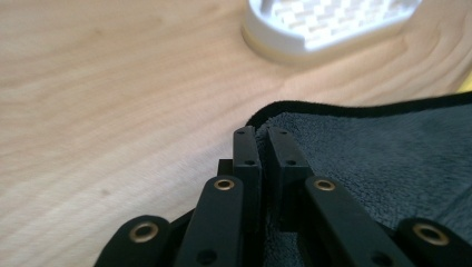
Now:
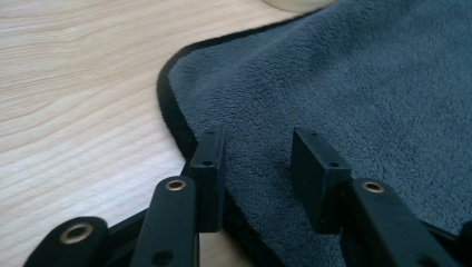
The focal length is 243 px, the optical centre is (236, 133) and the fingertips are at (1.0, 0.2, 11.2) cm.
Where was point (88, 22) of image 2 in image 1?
[52, 76]
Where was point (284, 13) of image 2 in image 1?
[274, 66]
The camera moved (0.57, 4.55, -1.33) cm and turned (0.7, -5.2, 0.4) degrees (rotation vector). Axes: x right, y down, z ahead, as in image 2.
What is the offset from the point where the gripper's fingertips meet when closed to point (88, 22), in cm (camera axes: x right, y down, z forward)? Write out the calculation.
Match in image 1: (52, 76)
Lens distortion: small
With the camera's turn undone = (52, 76) rotated by (-0.7, 5.2, -0.4) degrees = (85, 84)
Shift in y = 84 - 22 = 62 px
Pixels from centre = 84 - 133 = -49 px
Depth = (focal length * move down - pixels from centre * move ahead) / shift = (243 * 4.55 - (-49) * (-1.33)) / 62 = (1105.65 - 65.17) / 62 = 1040.48 / 62 = 16.8 cm
Right of the camera ~ -10.4 cm
Down from the camera ~ -7.8 cm
Offset = (right, down, depth) - fingertips = (-10.4, -7.8, 16.8) - (1.0, 0.2, 11.2) = (-11.4, -8.0, 5.6) cm
Would closing now pinch that exact spot? no
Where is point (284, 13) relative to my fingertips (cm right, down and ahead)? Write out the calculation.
Match in image 1: (274, 66)
Lens distortion: small
With the camera's turn undone = (274, 66) rotated by (-0.7, 5.2, -0.4) degrees = (296, 68)
Shift in y = 68 - 13 = 55 px
Pixels from centre = 68 - 133 = -65 px
Depth = (focal length * move down - pixels from centre * move ahead) / shift = (243 * 4.55 - (-65) * (-1.33)) / 55 = (1105.65 - 86.45) / 55 = 1019.2 / 55 = 18.5 cm
Right of the camera = (x - centre x) * depth / focal length = (284 - 236) * 18.5 / 243 = 3.7 cm
Down from the camera = (y - centre y) * depth / focal length = (13 - 133) * 18.5 / 243 = -9.1 cm
Offset = (right, down, depth) - fingertips = (3.7, -9.1, 18.5) - (1.0, 0.2, 11.2) = (2.7, -9.3, 7.3) cm
Would closing now pinch that exact spot? no
